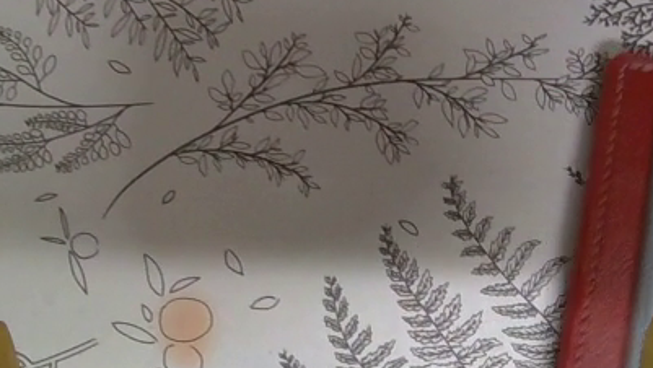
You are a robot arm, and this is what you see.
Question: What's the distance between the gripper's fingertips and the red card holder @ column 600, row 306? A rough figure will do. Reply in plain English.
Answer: 85 millimetres away.

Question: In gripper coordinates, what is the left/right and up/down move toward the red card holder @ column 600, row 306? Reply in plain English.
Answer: You'd move 64 millimetres to the right and 34 millimetres down.

